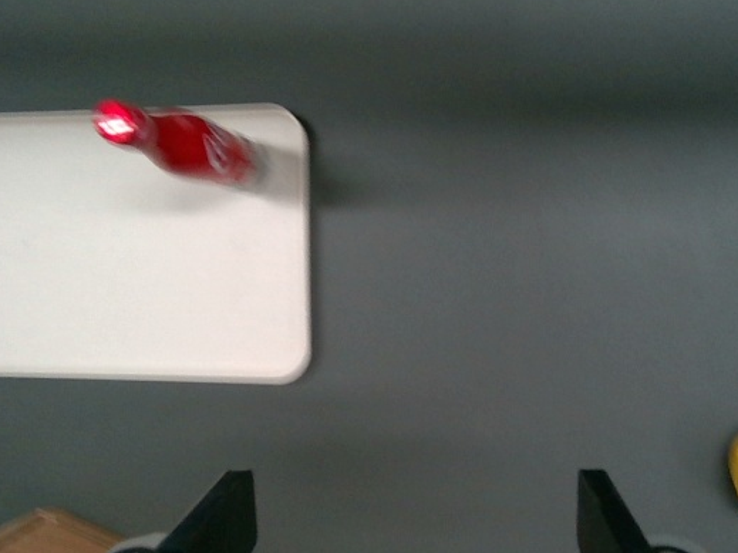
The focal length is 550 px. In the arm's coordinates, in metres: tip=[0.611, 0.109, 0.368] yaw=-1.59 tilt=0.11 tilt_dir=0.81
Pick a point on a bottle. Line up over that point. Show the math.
Bottle: pixel (179, 141)
Going straight down, the gripper lands at: (469, 327)
Gap right in the picture ≈ -0.198 m
Gap up in the picture ≈ 0.152 m
Picture right, in the arm's axes = (cos(yaw), sin(yaw)) = (cos(-1.59), sin(-1.59)) = (-0.019, -1.000)
Picture up, in the arm's axes = (-sin(yaw), cos(yaw)) = (1.000, -0.019)
Move = gap right * picture right + gap up * picture up = -0.198 * (-0.019, -1.000) + 0.152 * (1.000, -0.019) = (0.156, 0.195) m
Target = tip + move = (0.611, 0.109) + (0.156, 0.195) = (0.767, 0.304) m
Length of the move = sqrt(0.156^2 + 0.195^2) = 0.250 m
Lined up already (within 0.02 m)? 0.250 >= 0.02, so no
